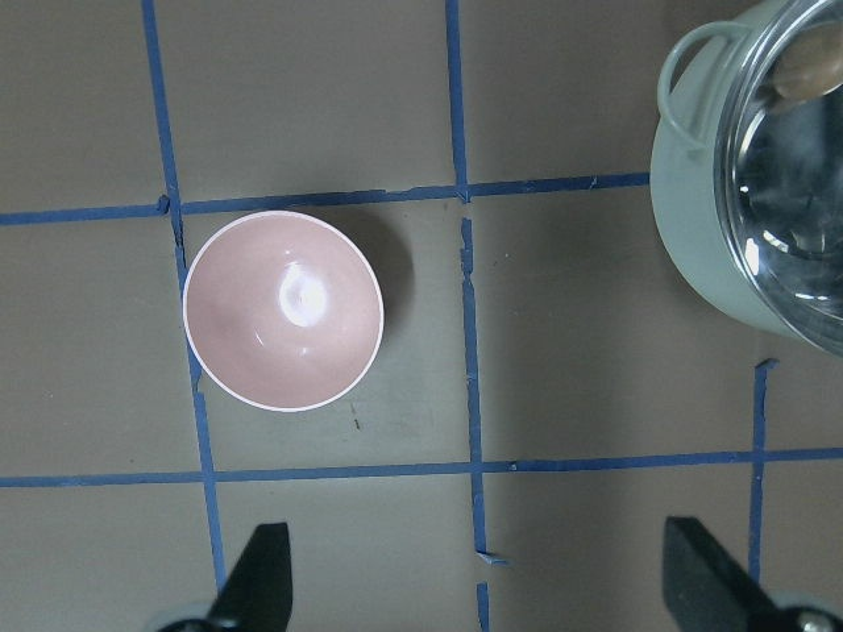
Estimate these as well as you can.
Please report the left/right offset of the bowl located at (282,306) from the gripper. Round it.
Left: 5 in
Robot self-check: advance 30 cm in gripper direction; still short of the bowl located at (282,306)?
Yes
